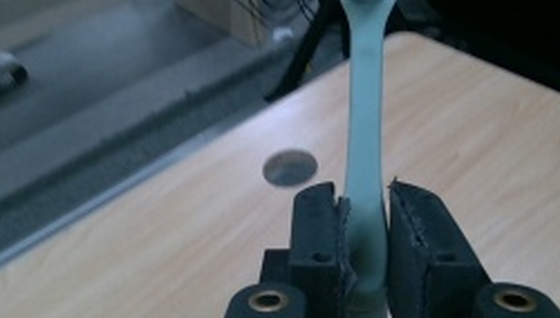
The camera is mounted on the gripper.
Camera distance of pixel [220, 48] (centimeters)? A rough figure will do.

181 cm

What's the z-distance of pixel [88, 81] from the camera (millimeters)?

1766 mm

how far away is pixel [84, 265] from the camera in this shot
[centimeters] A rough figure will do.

39 cm

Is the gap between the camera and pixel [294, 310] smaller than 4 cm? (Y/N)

N

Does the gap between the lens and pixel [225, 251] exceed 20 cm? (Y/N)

Y

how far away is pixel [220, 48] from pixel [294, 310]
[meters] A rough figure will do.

1.80 m

